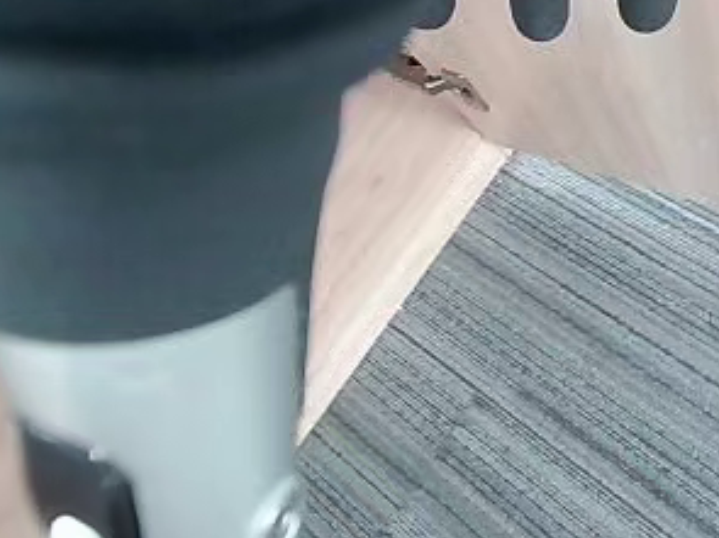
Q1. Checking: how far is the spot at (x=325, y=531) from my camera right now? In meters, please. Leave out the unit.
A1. 0.646

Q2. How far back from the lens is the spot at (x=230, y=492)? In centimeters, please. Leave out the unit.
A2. 7.6

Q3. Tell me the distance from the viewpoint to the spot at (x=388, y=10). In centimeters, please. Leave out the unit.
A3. 6.0

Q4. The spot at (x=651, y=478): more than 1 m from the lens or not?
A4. no

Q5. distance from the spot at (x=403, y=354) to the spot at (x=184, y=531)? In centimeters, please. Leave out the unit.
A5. 60.7

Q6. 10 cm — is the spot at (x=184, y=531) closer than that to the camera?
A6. yes

